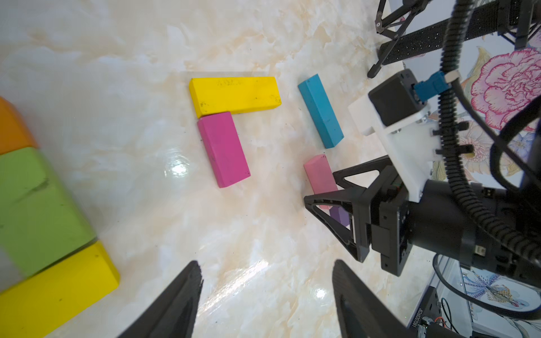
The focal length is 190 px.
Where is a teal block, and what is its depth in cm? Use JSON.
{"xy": [320, 111], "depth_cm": 24.3}
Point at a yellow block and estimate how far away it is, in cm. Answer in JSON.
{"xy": [234, 93], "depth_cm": 17.6}
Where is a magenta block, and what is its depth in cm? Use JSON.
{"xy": [224, 149], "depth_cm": 16.6}
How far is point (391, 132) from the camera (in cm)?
14.0
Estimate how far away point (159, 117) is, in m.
0.15
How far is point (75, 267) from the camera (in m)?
0.11
